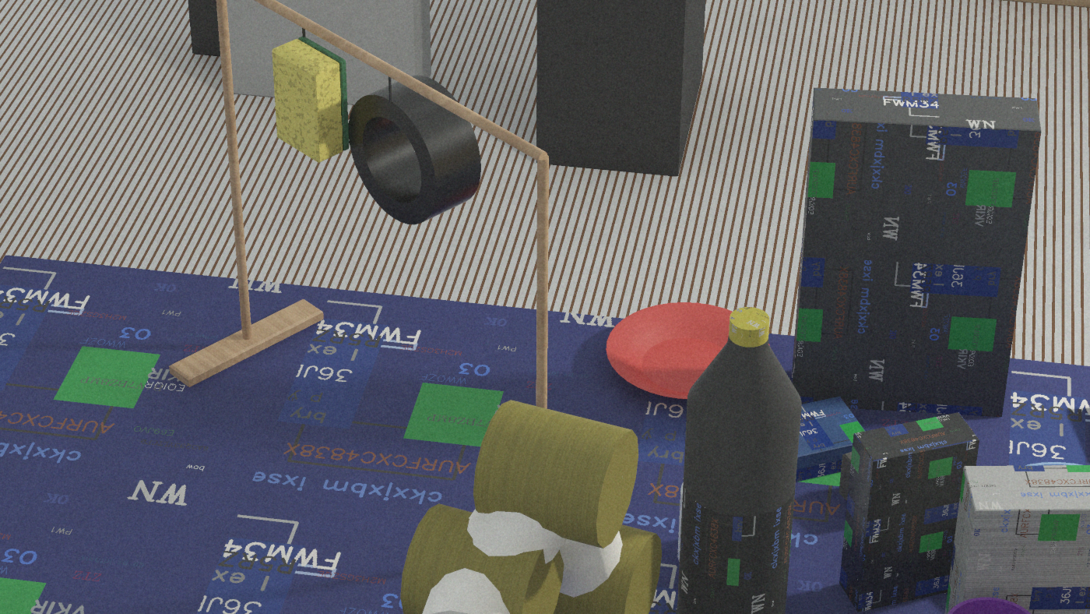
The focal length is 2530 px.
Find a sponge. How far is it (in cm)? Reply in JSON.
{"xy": [311, 98], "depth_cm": 207.4}
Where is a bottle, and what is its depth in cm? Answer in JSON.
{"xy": [739, 478], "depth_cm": 193.1}
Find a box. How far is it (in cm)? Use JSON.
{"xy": [904, 509], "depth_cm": 204.2}
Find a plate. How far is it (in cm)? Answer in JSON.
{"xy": [668, 345], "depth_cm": 239.2}
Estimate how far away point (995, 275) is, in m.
2.222
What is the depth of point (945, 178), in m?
2.170
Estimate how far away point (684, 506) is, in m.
1.990
